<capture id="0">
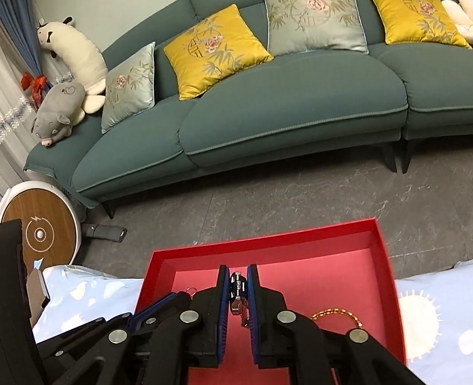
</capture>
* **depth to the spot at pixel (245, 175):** 103.2 cm
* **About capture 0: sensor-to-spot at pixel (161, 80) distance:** 107.6 cm
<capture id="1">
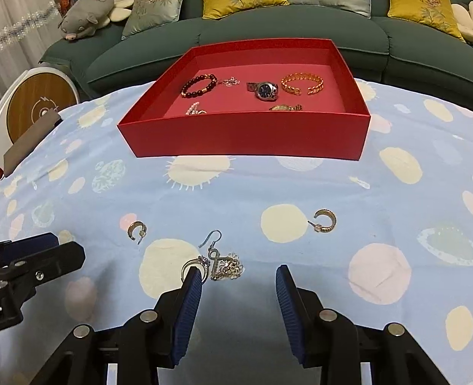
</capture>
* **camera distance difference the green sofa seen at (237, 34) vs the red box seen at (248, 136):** 51.9 cm
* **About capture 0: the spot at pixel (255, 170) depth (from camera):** 102.9 cm
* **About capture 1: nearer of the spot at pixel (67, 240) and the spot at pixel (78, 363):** The spot at pixel (78, 363)
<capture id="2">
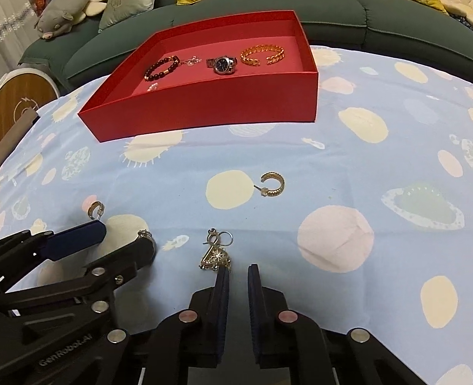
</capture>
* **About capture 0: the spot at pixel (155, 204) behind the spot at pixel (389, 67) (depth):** 61.1 cm
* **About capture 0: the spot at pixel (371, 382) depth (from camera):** 3.8 cm
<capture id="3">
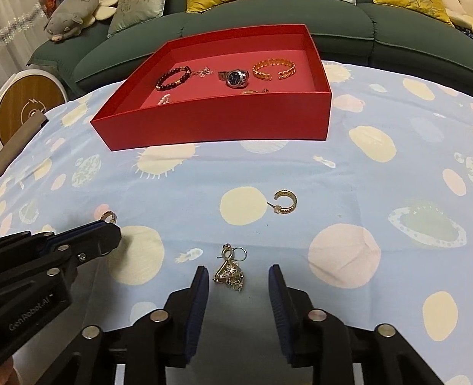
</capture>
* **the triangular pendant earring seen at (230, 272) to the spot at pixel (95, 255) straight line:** 8.9 cm
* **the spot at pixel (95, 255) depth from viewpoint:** 12.5 cm
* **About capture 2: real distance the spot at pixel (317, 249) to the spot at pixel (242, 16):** 35.9 cm
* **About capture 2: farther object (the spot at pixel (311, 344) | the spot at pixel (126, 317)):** The spot at pixel (126, 317)
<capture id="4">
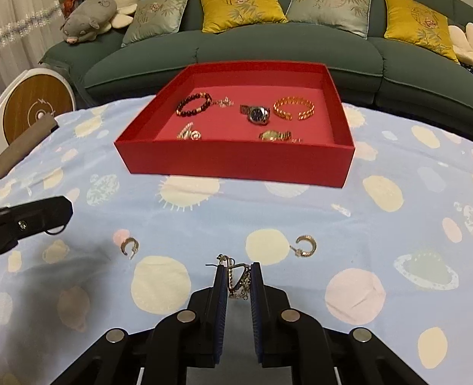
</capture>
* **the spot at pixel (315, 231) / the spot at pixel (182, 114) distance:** 25.7 cm
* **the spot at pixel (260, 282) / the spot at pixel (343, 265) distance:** 9.8 cm
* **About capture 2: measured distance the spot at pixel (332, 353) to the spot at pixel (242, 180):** 12.9 cm
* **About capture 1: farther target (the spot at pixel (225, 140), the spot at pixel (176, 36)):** The spot at pixel (176, 36)
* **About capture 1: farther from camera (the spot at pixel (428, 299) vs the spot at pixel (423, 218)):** The spot at pixel (423, 218)
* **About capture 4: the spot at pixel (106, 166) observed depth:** 28.4 cm
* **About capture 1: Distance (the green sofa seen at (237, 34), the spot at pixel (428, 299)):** 90.4 cm
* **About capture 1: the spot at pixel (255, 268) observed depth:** 15.1 cm
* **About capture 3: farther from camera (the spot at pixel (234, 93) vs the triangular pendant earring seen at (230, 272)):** The spot at pixel (234, 93)
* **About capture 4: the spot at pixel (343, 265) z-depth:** 16.1 cm
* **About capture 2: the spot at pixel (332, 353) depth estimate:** 5.8 cm
